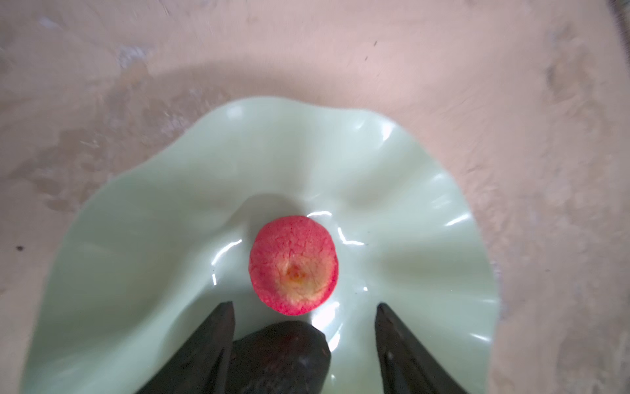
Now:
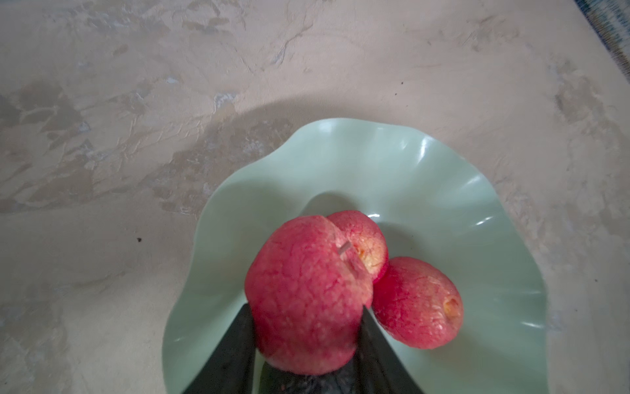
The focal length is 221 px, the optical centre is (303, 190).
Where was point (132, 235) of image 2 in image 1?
[9, 244]
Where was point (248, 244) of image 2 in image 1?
[149, 265]
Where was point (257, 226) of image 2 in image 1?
[162, 241]
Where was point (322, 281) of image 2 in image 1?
moved
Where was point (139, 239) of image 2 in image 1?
[20, 248]
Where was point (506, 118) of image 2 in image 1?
[490, 95]
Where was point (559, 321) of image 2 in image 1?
[506, 310]
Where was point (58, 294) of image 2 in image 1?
out of view
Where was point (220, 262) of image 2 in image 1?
[99, 300]
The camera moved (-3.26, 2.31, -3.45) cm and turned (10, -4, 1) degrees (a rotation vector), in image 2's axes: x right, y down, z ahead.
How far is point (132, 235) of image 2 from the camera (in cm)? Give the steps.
Same point in image 1: (9, 244)
Lens distortion: small
Corrected for the turn = (9, 244) rotated by (-10, 4, -1) degrees = (34, 285)
Disparity in x = 34 - 132 = -98 px
Pixels from centre = 34 - 303 = -269 px
Depth = (focal length * move right - pixels from centre * move ahead) / disparity = (221 * (-3.26) - (-269) * (-3.45)) / (-98) = (-720.46 - 928.05) / (-98) = -1648.51 / (-98) = 16.8 cm
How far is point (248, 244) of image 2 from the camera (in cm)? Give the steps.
Same point in image 1: (149, 265)
Lens distortion: small
Corrected for the turn = (149, 265) rotated by (-10, 4, -1) degrees = (162, 309)
Disparity in x = 162 - 248 = -86 px
Pixels from centre = 162 - 303 = -141 px
Depth = (focal length * move right - pixels from centre * move ahead) / disparity = (221 * (-3.26) - (-141) * (-3.45)) / (-86) = (-720.46 - 486.45) / (-86) = -1206.91 / (-86) = 14.0 cm
